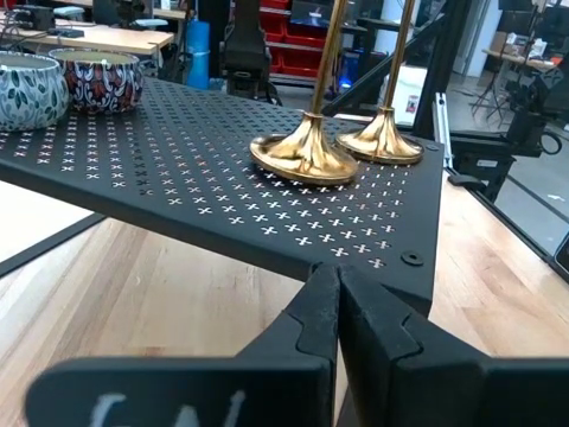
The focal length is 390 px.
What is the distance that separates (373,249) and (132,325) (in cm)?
21.1

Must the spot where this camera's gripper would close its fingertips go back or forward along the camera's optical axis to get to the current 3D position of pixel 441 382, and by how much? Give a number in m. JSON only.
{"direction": "back", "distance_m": 0.065}

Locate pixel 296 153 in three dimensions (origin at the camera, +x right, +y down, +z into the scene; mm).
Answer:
(8, -36, 231)

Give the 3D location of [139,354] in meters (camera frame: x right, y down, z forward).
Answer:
(-0.100, 0.097, 0.269)

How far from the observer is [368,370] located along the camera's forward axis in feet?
0.24

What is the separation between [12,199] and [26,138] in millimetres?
249

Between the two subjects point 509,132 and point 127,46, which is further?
point 127,46

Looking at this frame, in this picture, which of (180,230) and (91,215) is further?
(91,215)

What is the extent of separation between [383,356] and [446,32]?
0.76m

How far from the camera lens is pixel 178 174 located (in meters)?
0.21

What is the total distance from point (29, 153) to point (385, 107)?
0.22 m

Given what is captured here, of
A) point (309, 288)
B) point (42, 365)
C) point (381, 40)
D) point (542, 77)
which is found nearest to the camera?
point (309, 288)

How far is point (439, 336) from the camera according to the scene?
0.06m

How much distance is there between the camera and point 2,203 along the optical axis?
1.379 feet

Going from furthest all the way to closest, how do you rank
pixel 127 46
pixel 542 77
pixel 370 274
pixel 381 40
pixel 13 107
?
pixel 381 40
pixel 127 46
pixel 542 77
pixel 13 107
pixel 370 274

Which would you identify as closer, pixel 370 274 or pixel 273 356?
pixel 273 356

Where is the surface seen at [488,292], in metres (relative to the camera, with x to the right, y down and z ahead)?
(0.205, 0.079, 0.372)

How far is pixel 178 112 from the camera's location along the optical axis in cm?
30.9

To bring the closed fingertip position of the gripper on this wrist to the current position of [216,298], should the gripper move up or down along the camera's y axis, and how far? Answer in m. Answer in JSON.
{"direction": "down", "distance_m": 0.052}

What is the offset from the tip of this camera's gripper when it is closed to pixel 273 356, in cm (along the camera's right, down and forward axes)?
(-1.8, 0.2, -5.0)

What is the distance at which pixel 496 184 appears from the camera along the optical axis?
829mm

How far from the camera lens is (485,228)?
0.49 meters

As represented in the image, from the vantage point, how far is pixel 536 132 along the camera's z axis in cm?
79.5

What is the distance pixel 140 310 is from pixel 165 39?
7.023ft

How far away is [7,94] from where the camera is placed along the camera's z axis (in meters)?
0.22

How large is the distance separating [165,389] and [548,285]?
467 millimetres

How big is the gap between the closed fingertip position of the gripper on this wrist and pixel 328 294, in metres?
0.03
